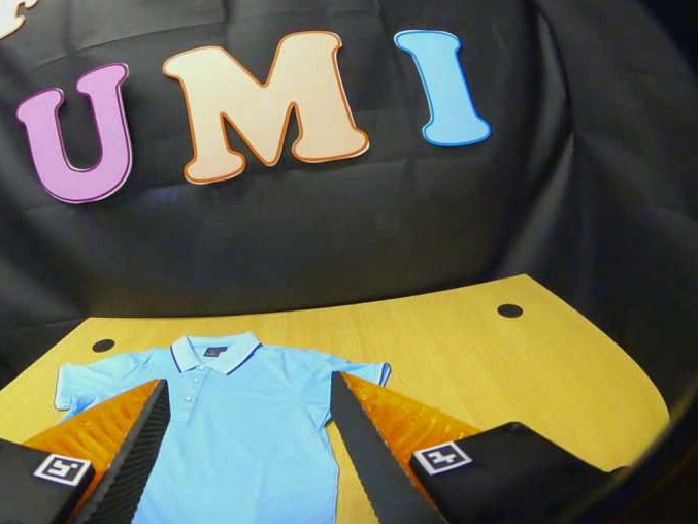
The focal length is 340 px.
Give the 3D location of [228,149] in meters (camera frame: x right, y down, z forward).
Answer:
(-0.210, -0.234, 0.537)

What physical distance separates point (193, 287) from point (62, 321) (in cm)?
36.2

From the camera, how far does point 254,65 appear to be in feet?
1.639

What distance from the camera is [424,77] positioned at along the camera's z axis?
1.883 feet

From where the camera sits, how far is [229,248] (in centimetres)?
60.9

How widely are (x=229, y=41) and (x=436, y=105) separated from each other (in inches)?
17.18

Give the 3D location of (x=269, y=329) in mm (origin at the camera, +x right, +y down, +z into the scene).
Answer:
(-147, 149, 612)

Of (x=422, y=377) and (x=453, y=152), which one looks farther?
(x=453, y=152)

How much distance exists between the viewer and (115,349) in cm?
50.3

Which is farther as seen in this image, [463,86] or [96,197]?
[463,86]

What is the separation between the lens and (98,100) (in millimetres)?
416

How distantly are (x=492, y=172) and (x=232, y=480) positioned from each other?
0.761 m

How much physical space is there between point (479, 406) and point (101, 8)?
1.048 meters

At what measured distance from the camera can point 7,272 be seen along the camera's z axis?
44.8 centimetres

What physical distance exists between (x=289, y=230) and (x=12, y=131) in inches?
26.23

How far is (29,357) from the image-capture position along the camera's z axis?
0.518 m

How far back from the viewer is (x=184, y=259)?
597mm

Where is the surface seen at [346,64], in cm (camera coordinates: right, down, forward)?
(2.7, -42.6, 53.8)

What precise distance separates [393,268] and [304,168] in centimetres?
29.3

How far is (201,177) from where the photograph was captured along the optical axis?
1.780ft
